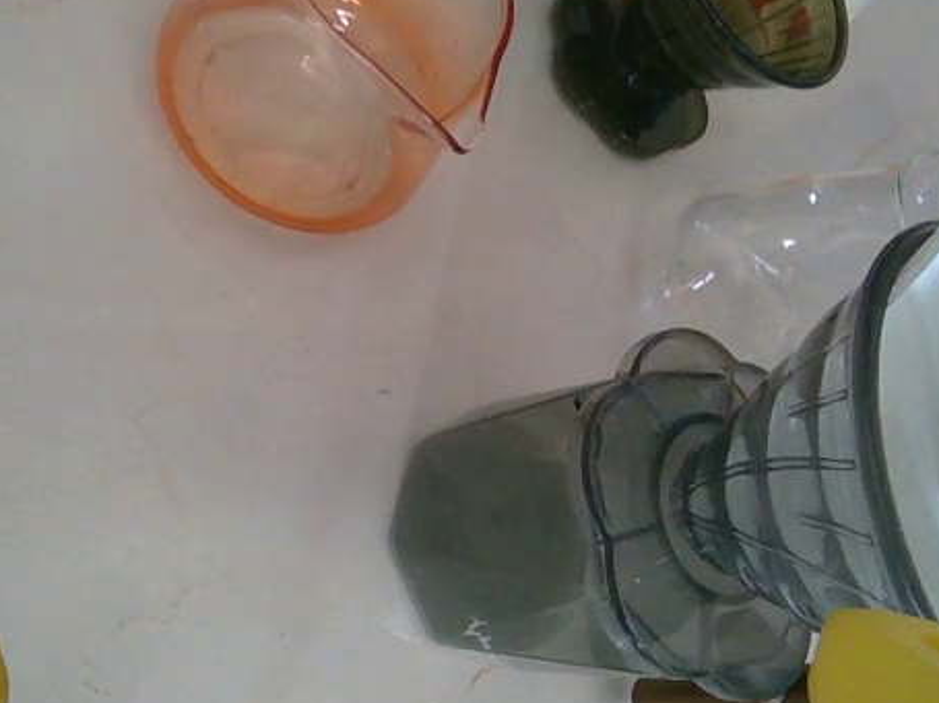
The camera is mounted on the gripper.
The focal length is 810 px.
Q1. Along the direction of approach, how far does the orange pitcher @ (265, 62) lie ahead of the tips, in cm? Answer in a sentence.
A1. Counting only the direction the gripper points, the orange pitcher @ (265, 62) is ahead of the jaw tips by 24.5 cm.

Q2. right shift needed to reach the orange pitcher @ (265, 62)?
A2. no

